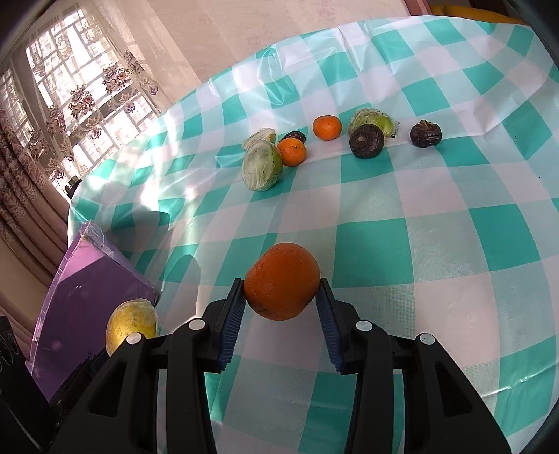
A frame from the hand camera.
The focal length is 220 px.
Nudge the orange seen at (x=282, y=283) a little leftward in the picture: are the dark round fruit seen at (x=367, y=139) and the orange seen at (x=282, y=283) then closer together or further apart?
Further apart
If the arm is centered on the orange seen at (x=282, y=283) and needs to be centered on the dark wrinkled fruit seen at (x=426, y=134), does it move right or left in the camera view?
Right
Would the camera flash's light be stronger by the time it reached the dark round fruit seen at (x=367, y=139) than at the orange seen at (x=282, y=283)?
No
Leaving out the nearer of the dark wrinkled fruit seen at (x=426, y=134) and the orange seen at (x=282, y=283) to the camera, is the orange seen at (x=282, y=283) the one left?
No
